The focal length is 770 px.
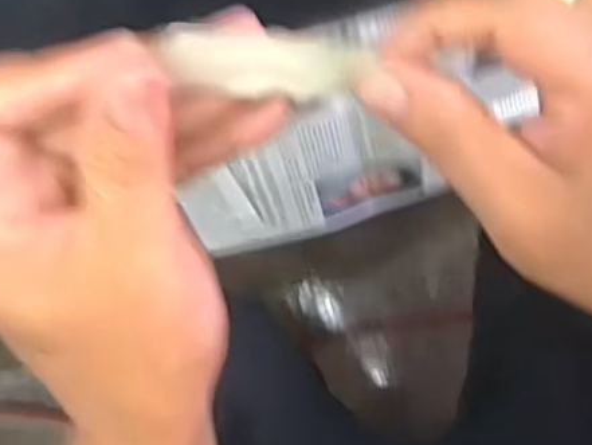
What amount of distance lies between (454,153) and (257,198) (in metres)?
0.42

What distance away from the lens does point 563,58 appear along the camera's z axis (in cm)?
19.8

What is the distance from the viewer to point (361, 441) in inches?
23.58

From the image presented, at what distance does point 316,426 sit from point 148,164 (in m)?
0.44

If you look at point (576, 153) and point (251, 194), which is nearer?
point (576, 153)

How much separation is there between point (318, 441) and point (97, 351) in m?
0.41

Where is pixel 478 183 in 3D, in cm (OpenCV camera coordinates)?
(5.4, -1.2, 22.3)

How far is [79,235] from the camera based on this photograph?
0.20 metres

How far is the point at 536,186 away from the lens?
217 mm

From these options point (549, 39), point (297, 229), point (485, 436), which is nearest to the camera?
point (549, 39)

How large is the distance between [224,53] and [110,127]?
0.04 meters

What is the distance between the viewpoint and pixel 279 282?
101.3cm

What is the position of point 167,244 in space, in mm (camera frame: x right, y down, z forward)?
(-34, 6, 213)

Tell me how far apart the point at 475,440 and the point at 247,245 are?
25.6cm

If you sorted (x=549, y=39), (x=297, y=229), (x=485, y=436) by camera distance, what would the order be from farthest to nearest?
(x=297, y=229), (x=485, y=436), (x=549, y=39)

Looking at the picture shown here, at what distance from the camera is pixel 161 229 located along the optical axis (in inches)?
8.34

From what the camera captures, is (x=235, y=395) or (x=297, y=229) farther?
(x=297, y=229)

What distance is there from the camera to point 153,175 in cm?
20.6

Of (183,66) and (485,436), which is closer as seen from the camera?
(183,66)

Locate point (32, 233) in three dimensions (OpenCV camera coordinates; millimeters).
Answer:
(-65, 3, 201)

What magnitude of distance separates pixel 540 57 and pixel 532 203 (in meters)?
0.04

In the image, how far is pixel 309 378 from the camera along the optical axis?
0.65 meters

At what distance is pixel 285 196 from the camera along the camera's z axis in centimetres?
64.4
